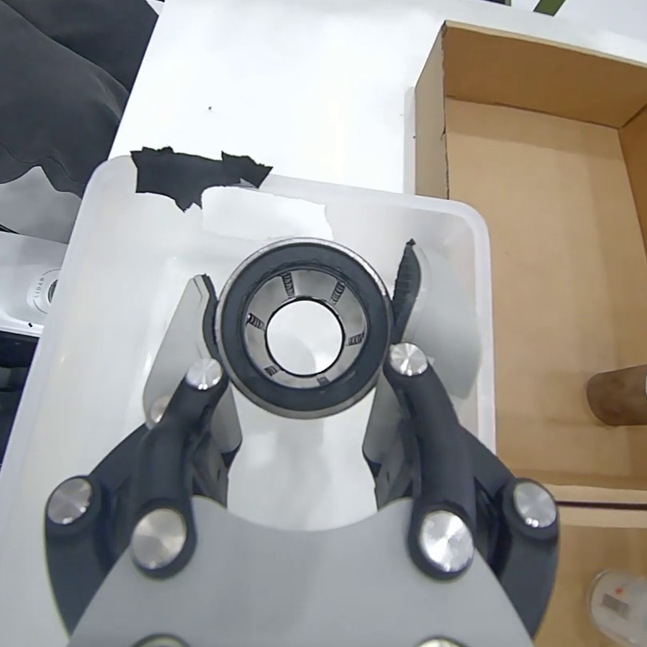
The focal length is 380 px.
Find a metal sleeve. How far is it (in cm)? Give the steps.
Position in the image: (645, 393)
Endpoints: (641, 364), (643, 425)
Apparent size = √((643 - 641)² + (425 - 364)²) = 61 px
Real size ≈ 3.8 cm
Depth = focal length × real size / apparent size = 380 × 3.8 / 61 = 23.7 cm
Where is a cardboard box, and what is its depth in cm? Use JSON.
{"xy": [540, 205], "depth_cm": 31.7}
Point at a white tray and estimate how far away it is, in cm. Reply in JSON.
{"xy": [85, 254], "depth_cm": 16.9}
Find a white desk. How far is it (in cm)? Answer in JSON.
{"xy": [269, 69], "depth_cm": 33.9}
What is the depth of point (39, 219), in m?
0.868
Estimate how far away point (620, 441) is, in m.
0.258
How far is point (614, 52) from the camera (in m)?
0.401
